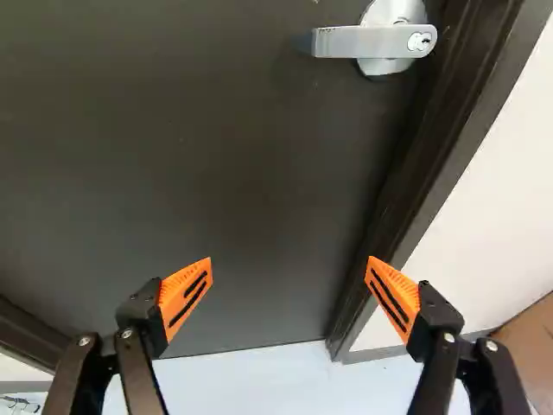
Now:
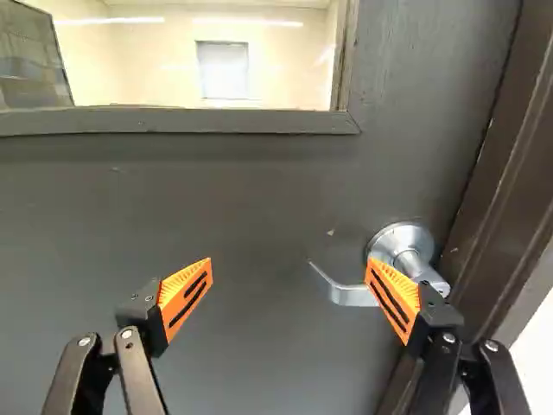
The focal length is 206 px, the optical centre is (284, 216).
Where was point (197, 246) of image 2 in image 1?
[167, 14]
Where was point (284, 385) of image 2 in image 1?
[273, 219]
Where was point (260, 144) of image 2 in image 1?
out of view
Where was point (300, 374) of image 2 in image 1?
[287, 207]
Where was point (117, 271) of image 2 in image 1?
[86, 54]
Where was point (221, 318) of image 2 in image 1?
[206, 128]
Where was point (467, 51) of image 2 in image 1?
out of view
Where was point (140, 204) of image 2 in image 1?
out of view
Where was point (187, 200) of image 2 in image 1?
out of view
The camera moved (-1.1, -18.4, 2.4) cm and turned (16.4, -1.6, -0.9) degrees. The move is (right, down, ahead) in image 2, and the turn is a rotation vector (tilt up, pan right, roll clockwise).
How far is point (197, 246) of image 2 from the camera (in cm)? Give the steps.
Match in image 1: (167, 14)
Lens distortion: too large to triangulate
Depth by eye ≈ 24.4 cm
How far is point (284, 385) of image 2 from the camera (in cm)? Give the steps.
Match in image 1: (273, 219)
Lens distortion: small
With the camera's turn undone = (273, 219) rotated by (-16.4, 1.6, 0.9) degrees = (278, 280)
Disparity in y = 280 - 385 = -105 px
Pixels from centre = 280 - 216 = 64 px
Depth = (focal length * move down - pixels from centre * move ahead) / disparity = (206 * (-18.4) - 64 * 2.4) / (-105) = (-3790.4 - 153.6) / (-105) = -3944 / (-105) = 37.6 cm
